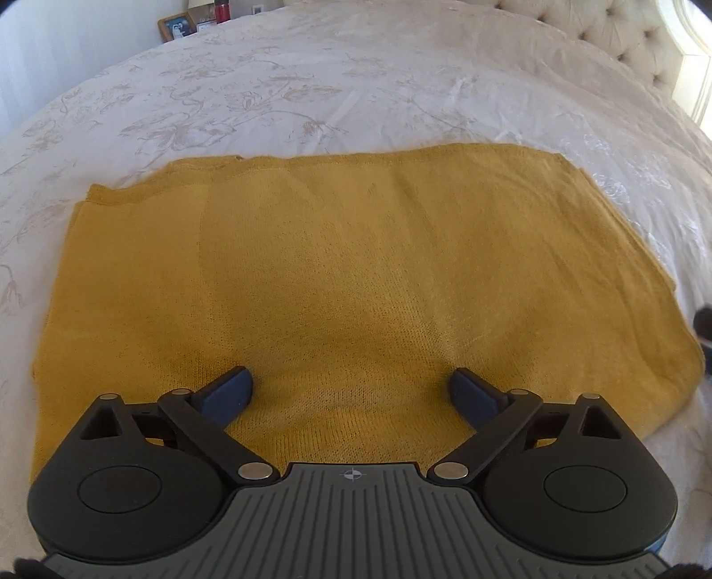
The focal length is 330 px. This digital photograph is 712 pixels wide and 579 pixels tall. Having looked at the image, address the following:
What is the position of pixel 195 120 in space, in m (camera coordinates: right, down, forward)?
(-0.146, -0.166, 0.253)

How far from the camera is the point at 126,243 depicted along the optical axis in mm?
160

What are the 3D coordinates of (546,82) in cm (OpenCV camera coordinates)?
(37.7, -41.8, 45.8)

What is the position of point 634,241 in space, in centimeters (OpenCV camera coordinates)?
(21.6, -4.4, 18.1)

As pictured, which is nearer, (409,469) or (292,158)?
(409,469)

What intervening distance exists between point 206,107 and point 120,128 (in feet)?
0.348

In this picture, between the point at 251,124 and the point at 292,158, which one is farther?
the point at 251,124

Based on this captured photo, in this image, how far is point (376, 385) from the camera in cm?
12.1

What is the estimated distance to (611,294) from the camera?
5.94 inches

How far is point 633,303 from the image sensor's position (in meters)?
0.148

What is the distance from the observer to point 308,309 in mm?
140

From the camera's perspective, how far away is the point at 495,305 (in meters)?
0.143

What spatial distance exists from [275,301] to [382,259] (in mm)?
54

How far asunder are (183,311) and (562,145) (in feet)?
1.256

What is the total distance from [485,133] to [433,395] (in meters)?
0.257

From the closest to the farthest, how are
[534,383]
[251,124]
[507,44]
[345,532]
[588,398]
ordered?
[345,532], [588,398], [534,383], [251,124], [507,44]

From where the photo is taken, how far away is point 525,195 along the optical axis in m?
0.198

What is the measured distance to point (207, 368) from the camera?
12.3 centimetres

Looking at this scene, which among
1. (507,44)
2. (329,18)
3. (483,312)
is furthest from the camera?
(329,18)

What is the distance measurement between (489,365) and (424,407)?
0.034 m

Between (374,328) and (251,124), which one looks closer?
(374,328)

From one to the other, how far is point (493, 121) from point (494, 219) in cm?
18.8

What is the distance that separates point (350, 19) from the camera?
598 millimetres
